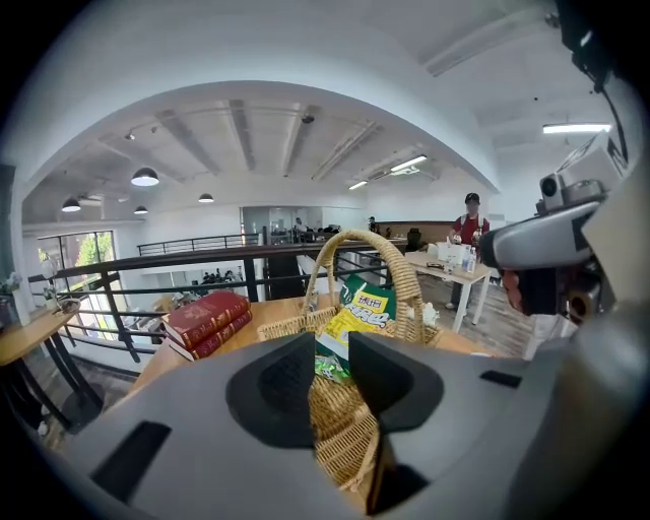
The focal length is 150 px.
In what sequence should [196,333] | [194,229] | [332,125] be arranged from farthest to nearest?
1. [194,229]
2. [332,125]
3. [196,333]

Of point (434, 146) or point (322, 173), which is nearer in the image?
point (434, 146)

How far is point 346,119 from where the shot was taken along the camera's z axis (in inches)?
99.39

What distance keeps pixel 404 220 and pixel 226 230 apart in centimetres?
630.0

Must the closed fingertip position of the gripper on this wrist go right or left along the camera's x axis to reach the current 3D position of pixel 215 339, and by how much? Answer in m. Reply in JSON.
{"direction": "left", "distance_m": 0.344}

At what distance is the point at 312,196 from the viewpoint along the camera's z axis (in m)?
5.63

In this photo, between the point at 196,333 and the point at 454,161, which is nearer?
the point at 196,333

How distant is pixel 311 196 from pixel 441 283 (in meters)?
5.07

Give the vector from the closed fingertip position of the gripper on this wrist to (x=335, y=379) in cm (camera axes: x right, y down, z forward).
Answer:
(0.1, 7.4, 2.9)

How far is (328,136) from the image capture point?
319.4 cm

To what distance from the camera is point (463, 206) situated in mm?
3193

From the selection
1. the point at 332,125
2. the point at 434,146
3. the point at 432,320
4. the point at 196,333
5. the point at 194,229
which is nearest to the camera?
the point at 196,333

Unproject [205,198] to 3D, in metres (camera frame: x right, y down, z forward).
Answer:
(-3.797, -1.902, 3.868)

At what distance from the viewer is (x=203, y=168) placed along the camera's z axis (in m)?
3.51

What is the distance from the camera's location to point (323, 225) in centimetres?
580.3

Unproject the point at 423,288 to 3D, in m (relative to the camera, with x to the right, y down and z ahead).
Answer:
(1.860, 0.577, 2.695)

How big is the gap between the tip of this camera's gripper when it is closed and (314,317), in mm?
124

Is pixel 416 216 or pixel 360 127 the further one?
pixel 416 216

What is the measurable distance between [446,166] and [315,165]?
4.06 meters

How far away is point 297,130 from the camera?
2.79 meters

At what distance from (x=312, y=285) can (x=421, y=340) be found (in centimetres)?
14.9

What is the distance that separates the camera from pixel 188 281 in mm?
4319

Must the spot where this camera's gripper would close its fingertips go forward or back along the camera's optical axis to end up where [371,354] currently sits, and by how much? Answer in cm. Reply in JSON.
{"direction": "back", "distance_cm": 3.9}

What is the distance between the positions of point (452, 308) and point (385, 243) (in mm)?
2652

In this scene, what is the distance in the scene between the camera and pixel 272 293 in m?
3.75

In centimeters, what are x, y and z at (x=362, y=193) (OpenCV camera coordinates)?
(139.1, -267.1, 584.9)

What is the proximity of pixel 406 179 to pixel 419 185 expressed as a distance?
21.67 inches
